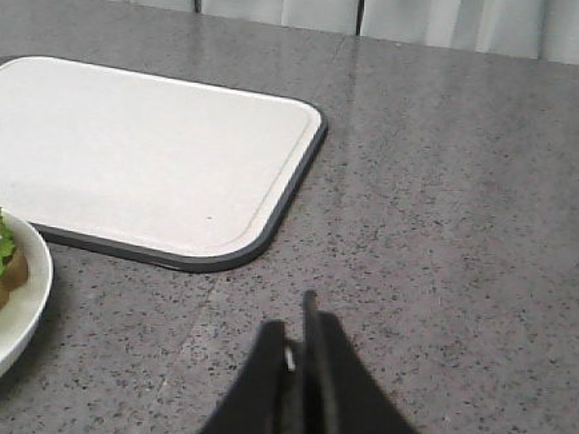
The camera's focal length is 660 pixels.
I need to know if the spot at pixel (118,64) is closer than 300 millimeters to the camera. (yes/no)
no
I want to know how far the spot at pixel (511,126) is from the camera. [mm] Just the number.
576
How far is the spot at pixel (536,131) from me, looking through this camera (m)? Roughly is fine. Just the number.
0.57
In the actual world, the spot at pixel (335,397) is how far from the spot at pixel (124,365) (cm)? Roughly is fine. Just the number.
26
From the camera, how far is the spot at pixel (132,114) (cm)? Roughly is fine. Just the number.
54
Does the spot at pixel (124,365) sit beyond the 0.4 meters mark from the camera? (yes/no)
no
